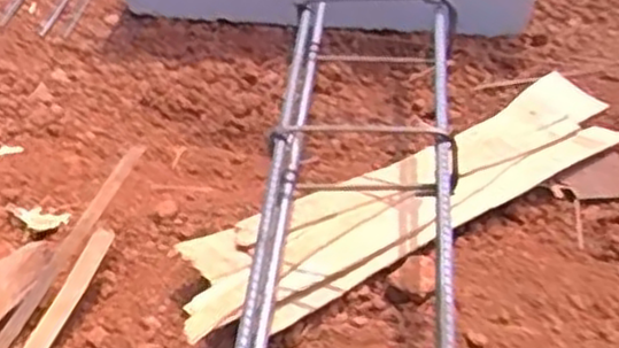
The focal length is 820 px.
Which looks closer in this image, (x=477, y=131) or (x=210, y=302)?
(x=210, y=302)

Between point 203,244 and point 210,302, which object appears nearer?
point 210,302

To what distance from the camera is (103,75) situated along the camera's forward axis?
1.17m

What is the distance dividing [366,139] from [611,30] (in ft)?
1.46

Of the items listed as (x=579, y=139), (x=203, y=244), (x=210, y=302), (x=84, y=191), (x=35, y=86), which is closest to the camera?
(x=210, y=302)

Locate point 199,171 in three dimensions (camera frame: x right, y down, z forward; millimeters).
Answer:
(-133, -3, 980)

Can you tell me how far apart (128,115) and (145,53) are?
13.4 cm

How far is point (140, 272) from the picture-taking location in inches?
30.15

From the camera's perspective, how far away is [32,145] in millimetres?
1014

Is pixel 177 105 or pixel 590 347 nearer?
pixel 590 347

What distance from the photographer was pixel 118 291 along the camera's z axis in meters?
0.75

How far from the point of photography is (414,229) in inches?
31.42

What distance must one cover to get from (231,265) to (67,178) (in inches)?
12.29

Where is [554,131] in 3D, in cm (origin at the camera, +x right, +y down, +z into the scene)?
(29.6, -5.1, 100.2)

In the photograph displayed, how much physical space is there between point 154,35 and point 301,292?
0.64 m

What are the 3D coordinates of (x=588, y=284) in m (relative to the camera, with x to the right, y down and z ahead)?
(0.256, 0.102, 0.759)

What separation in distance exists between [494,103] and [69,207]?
56.8 centimetres

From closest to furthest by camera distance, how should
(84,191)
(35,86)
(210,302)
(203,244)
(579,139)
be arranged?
1. (210,302)
2. (203,244)
3. (84,191)
4. (579,139)
5. (35,86)

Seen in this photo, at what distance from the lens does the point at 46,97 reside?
3.658 feet

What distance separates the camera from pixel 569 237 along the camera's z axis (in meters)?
0.87

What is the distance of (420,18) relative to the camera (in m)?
1.15

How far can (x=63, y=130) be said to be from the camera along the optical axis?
3.450 feet

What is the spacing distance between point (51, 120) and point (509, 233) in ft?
1.99
